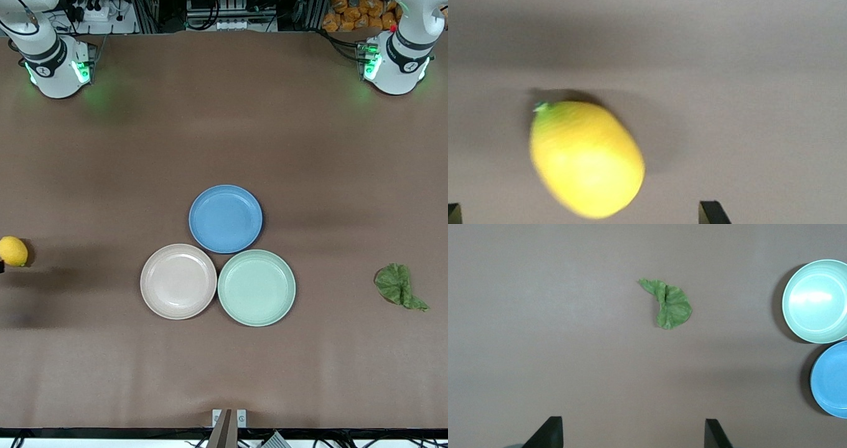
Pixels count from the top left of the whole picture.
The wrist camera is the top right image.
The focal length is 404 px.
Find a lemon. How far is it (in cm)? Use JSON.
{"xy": [586, 158], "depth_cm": 23.3}
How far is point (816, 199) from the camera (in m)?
0.304
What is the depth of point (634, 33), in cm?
23.7
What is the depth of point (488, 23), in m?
0.234
